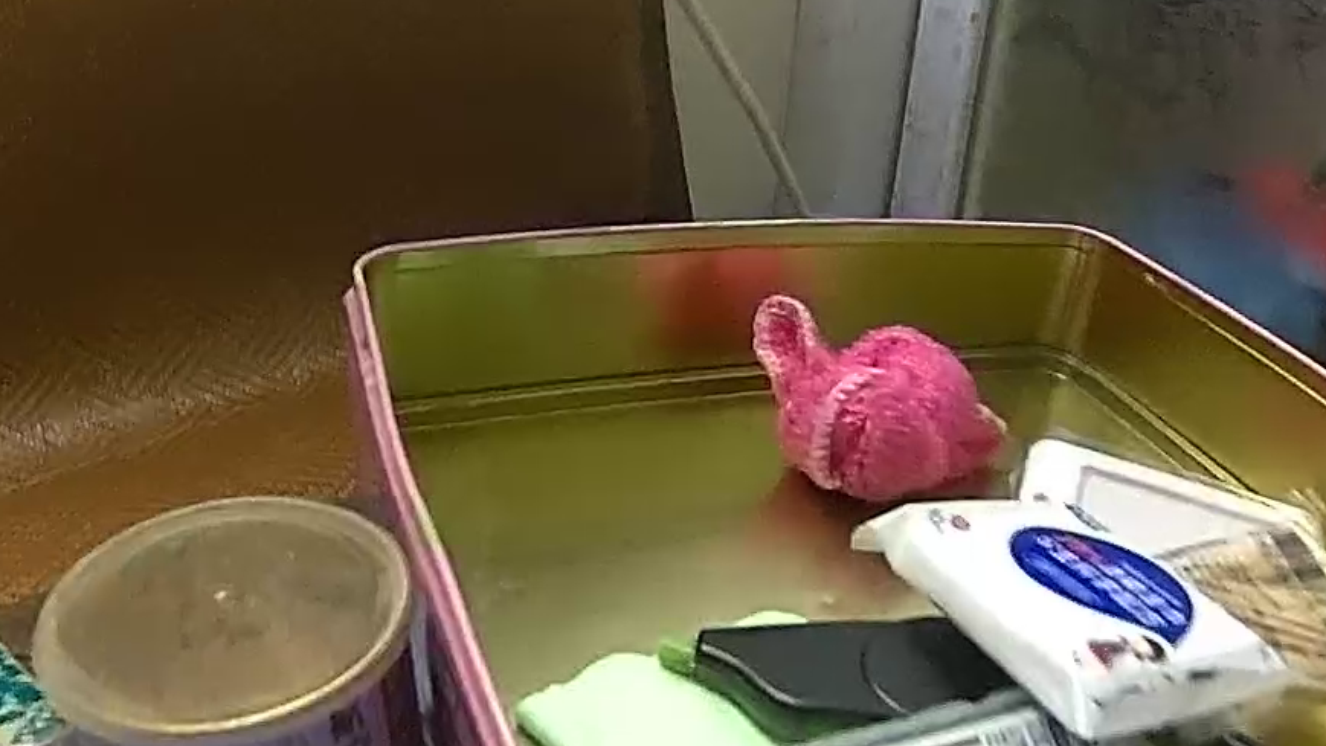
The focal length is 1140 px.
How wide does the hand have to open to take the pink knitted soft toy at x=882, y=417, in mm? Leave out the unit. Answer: 59
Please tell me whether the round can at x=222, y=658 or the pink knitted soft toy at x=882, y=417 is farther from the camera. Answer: pink knitted soft toy
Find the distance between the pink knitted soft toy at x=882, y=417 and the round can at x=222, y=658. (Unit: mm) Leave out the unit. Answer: 211
